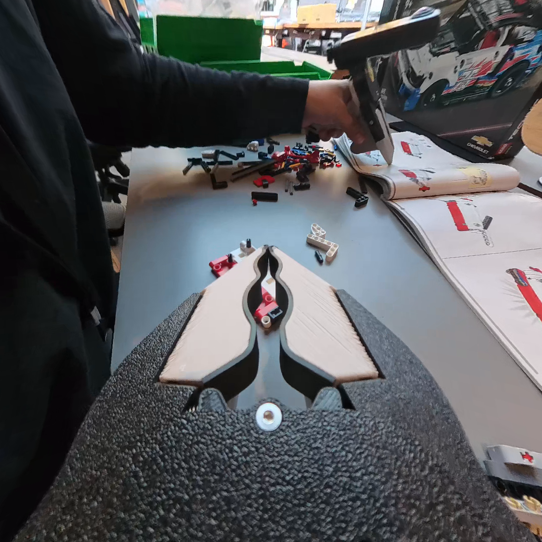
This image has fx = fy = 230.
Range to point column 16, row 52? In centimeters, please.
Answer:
15.6 cm
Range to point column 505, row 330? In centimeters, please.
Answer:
19.4 cm
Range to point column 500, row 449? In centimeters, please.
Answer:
13.1 cm
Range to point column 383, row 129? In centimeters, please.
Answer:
34.6 cm
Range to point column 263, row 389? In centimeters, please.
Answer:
16.5 cm
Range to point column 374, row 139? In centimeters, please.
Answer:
35.6 cm
